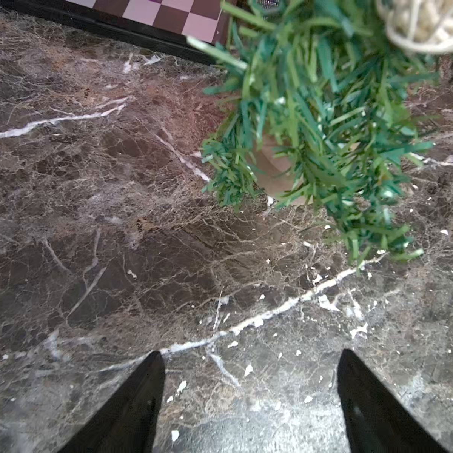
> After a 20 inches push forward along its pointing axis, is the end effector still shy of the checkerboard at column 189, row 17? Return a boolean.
False
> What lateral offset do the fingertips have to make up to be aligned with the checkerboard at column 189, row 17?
Left 2.6 inches
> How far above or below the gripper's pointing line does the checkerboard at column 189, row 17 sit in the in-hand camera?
Up 5.8 inches
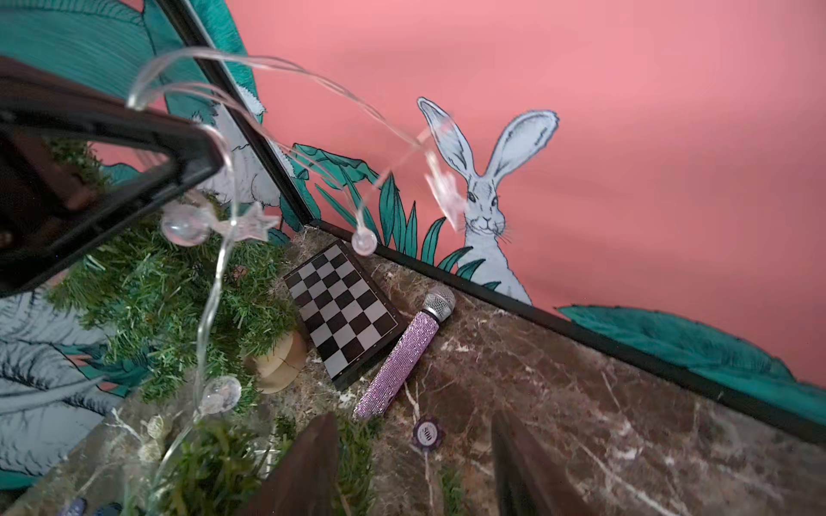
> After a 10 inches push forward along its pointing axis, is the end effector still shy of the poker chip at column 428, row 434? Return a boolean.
False
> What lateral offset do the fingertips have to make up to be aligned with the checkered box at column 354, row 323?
Left 3.8 inches
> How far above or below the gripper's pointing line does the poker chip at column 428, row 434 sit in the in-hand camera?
Down 10.7 inches
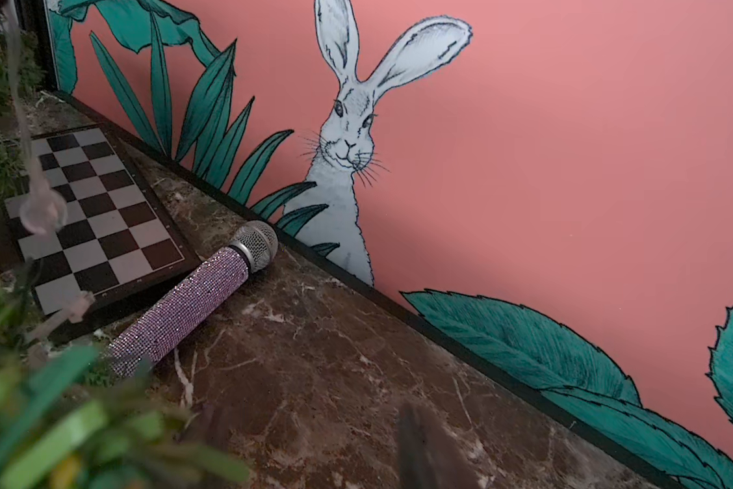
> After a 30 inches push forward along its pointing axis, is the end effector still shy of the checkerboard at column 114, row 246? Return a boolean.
False
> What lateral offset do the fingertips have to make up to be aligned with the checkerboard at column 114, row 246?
Left 7.8 inches
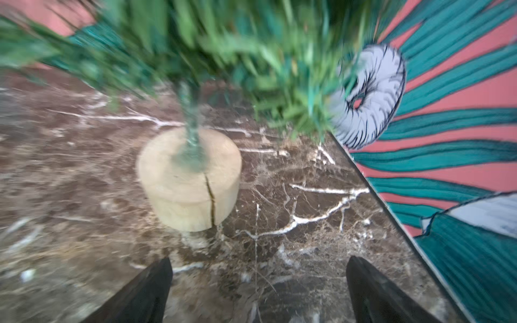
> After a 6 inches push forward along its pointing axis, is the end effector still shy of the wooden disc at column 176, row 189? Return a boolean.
False
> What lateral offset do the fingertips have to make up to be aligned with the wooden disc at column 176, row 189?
Left 2.7 inches
